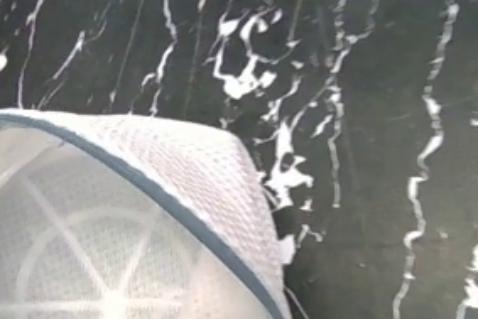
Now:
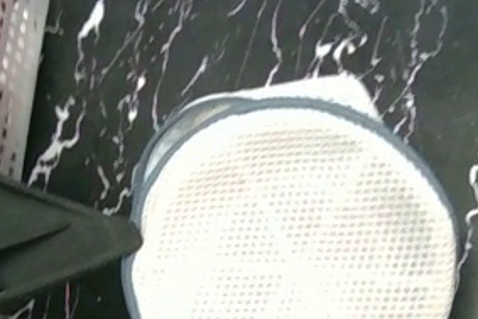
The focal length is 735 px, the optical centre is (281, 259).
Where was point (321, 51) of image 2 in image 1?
[226, 28]
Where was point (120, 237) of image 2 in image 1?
moved
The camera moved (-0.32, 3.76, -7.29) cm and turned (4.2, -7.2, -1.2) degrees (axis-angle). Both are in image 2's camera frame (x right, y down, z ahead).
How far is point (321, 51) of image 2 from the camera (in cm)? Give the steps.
Match in image 1: (226, 28)
Lens distortion: small
With the camera's turn undone = (226, 28) rotated by (-4.2, 7.2, 1.2) degrees = (323, 86)
Disparity in y = 86 − 51 = 35 px
Pixels from centre = 86 − 259 = -173 px
Depth = (focal length × move down − pixels from centre × move ahead) / disparity = (735 × 3.76 − (-173) × (-7.29)) / 35 = (2763.6 − 1261.17) / 35 = 1502.43 / 35 = 42.9 cm
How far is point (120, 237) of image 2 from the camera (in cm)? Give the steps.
Match in image 1: it moved, so can't triangulate
Depth by eye ≈ 34.1 cm
